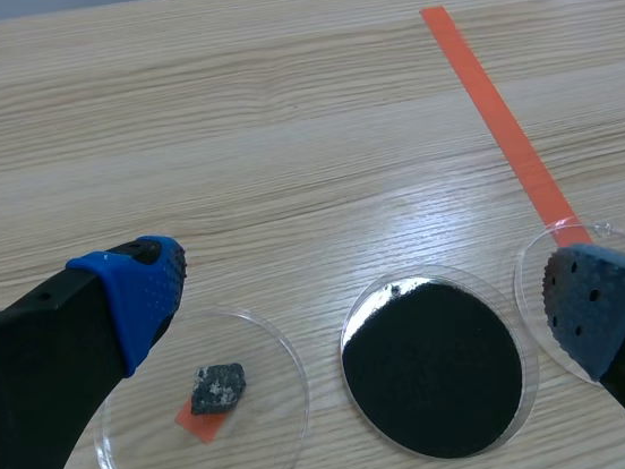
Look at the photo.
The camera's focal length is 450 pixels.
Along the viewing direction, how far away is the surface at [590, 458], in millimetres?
~187 millimetres.
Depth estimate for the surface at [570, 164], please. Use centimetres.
~27.3 centimetres.
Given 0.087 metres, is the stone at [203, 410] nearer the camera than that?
Nope.
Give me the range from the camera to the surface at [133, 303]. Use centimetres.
~9.4 centimetres.
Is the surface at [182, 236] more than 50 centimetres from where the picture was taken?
Nope.
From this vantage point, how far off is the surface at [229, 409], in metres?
~0.195 metres.
